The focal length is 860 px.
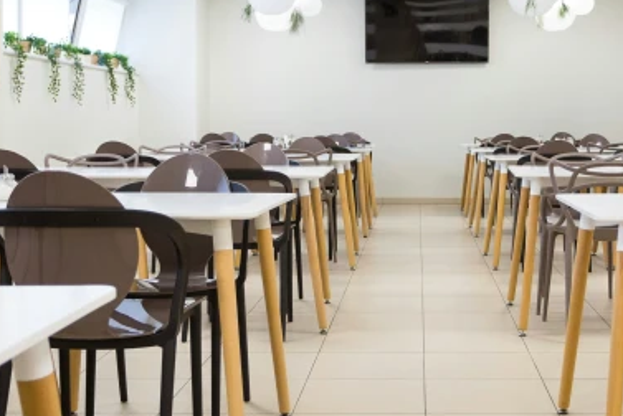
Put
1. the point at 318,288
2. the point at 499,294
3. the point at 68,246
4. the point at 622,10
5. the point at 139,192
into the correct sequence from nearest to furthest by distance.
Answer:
the point at 68,246 → the point at 139,192 → the point at 318,288 → the point at 499,294 → the point at 622,10

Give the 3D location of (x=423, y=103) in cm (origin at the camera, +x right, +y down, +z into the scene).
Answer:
(148, -138, 1121)

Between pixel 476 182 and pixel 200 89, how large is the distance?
4380 millimetres

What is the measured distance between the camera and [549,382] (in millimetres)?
3233

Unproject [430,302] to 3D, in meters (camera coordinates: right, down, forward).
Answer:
(0.66, 0.52, 4.76)

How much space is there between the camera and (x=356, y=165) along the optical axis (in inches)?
306

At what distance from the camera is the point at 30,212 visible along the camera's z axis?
2043 millimetres

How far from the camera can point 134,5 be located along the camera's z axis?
10970 millimetres

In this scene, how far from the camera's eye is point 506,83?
11.1 meters

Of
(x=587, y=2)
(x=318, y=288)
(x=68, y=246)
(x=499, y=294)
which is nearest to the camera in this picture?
(x=68, y=246)

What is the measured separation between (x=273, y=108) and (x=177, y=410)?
858 cm

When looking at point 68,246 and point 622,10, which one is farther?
point 622,10

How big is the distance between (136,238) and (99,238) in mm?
82

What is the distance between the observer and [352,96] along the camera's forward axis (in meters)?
11.3

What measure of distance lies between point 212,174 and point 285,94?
328 inches

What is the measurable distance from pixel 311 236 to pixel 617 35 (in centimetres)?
813

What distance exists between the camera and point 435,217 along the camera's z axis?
372 inches

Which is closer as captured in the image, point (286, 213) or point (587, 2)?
point (286, 213)

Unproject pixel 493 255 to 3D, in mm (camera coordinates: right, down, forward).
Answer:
(1348, 350, 6328)

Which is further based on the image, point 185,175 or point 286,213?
point 286,213

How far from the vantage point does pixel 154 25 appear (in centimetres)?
1095

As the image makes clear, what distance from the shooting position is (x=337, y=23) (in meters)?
11.2

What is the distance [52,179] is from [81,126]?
711 cm
